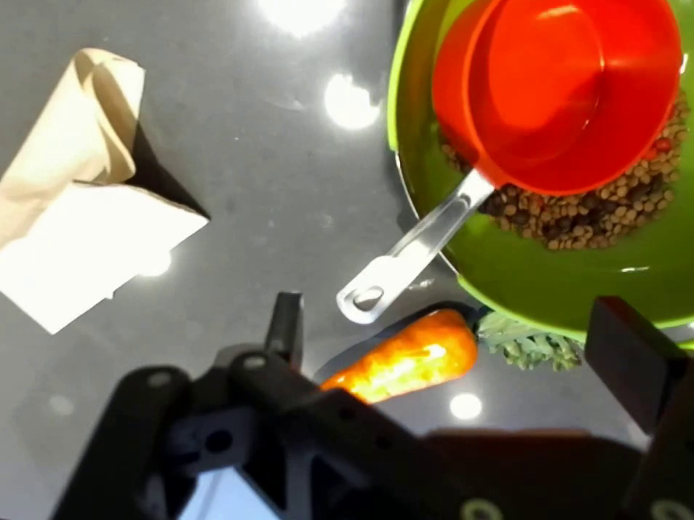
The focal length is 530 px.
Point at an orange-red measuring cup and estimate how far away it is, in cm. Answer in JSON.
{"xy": [561, 76], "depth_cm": 25.6}
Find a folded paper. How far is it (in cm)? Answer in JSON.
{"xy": [44, 185], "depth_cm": 29.6}
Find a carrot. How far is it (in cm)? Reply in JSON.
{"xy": [421, 353], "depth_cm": 30.6}
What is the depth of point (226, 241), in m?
0.329
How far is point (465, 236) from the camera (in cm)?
25.9
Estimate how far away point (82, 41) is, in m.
0.283
